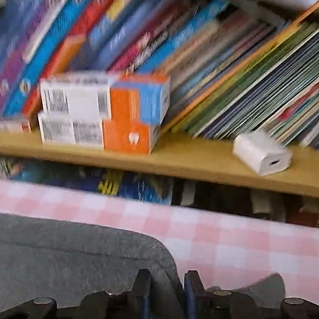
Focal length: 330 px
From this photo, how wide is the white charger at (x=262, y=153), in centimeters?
Approximately 6.3 centimeters
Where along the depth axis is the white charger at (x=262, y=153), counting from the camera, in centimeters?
Approximately 32.5 centimeters
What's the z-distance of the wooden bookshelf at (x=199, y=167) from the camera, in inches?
Approximately 13.8 inches
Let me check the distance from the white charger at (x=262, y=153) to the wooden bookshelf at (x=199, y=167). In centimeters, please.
Approximately 6.9 centimeters
